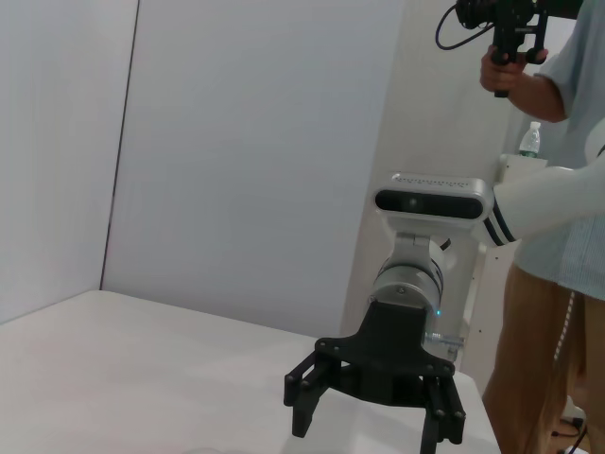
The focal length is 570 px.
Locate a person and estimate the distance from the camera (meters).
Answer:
[559, 237], 0.924 meters

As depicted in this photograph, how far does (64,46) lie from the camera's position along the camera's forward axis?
2.292 feet

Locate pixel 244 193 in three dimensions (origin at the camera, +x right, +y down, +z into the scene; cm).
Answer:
(-7.9, -5.7, 87.9)

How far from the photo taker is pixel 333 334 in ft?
2.97

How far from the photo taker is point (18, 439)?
18.06 inches

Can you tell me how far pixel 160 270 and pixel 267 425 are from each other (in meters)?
0.41

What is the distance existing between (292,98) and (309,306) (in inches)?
12.64

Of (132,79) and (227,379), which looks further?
(132,79)

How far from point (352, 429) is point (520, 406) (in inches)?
22.02

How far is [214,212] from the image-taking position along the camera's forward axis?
2.894 feet

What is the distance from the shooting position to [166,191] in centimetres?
87.9

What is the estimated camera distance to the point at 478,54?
1.74 metres

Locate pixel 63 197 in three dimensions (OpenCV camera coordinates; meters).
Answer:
(-0.304, -0.043, 0.758)

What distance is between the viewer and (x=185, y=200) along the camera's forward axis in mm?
880

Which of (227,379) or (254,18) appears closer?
(227,379)

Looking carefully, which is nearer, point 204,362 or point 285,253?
point 204,362

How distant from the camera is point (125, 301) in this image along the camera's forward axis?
85.6 centimetres

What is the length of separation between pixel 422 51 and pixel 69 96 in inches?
50.11
